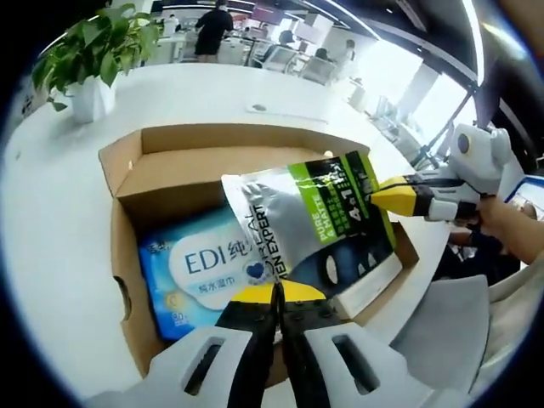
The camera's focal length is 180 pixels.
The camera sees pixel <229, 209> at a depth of 0.170 metres.
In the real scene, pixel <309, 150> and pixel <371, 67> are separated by 5.557 metres, point to point.
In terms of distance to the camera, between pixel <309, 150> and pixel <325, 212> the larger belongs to pixel <309, 150>.
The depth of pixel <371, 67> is 3.503 metres.
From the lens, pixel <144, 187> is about 0.114 metres away.
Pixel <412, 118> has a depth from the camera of 2.790 metres.
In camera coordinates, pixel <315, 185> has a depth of 0.157 metres.
